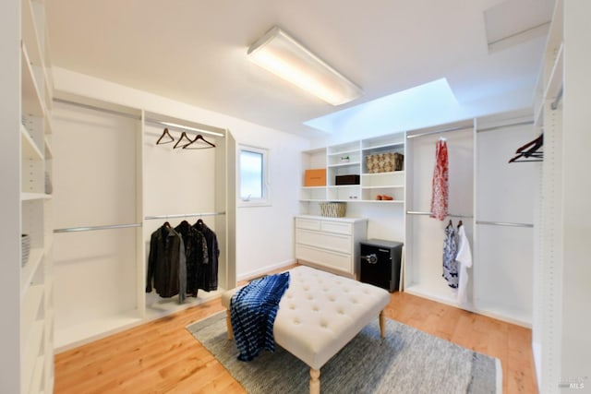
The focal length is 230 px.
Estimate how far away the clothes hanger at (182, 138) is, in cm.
255.3
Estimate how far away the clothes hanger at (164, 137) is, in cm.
251.2
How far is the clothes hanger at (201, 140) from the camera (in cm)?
263.3
